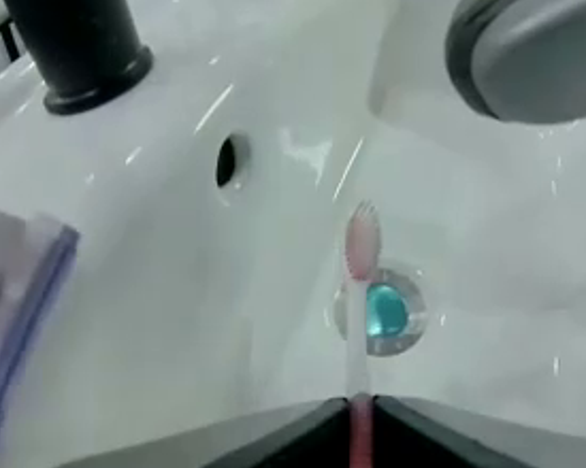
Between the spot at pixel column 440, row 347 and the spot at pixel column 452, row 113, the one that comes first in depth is the spot at pixel column 440, row 347.
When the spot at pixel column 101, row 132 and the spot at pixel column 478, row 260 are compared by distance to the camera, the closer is the spot at pixel column 101, row 132.
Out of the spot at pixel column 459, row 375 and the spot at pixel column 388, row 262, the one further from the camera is the spot at pixel column 388, row 262.
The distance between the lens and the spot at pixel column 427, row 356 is 0.174 m.
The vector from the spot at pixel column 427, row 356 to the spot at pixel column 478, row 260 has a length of 0.080 m.
